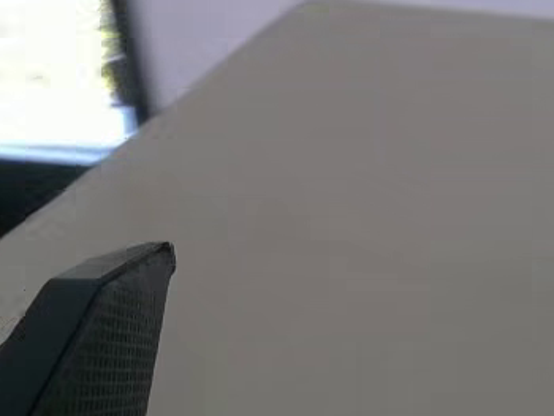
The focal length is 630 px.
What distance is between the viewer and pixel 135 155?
41.5 cm

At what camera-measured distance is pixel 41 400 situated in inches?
2.46

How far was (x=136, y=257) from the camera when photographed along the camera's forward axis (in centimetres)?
9.5

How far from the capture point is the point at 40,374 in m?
0.065

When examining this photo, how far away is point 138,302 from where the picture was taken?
0.295ft

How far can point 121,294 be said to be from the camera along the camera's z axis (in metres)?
0.083

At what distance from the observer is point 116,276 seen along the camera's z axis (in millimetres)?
84

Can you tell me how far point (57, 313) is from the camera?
7.3cm
